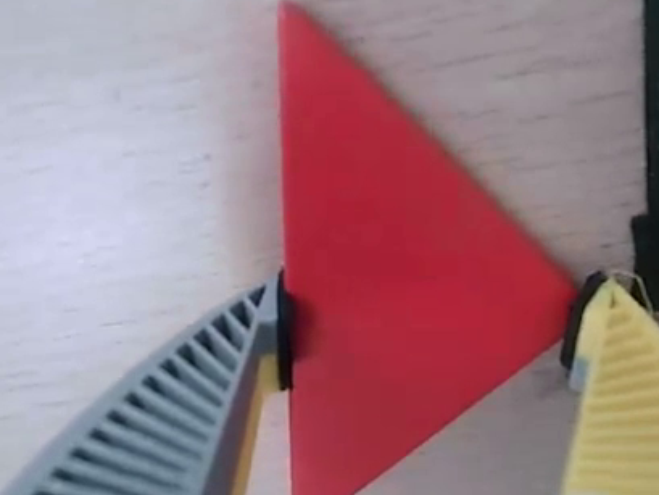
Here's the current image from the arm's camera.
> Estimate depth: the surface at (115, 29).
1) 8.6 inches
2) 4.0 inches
2
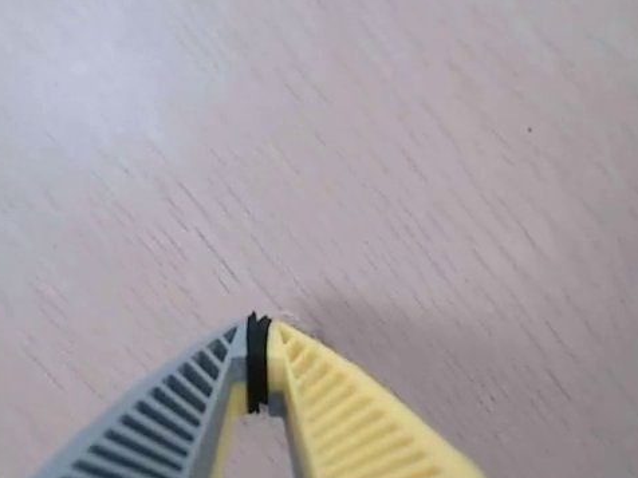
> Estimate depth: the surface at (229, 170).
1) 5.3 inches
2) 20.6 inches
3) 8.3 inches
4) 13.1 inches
1
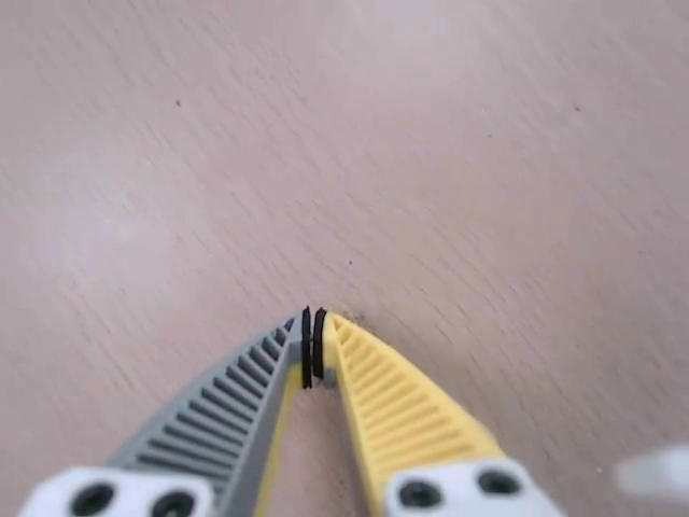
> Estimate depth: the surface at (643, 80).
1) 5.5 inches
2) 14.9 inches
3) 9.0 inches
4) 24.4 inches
1
